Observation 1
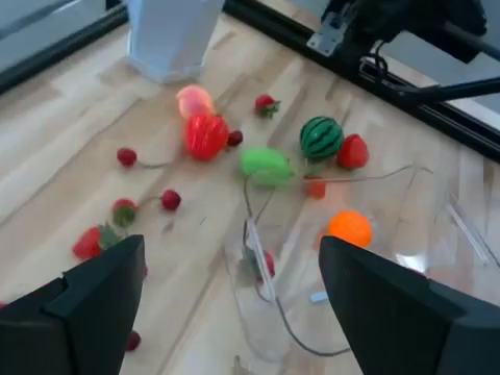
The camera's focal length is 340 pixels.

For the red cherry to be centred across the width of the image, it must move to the right.
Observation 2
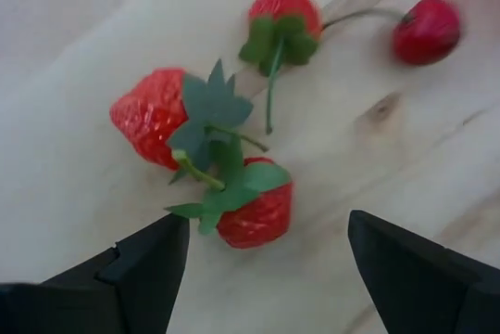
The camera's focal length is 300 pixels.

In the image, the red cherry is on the right.
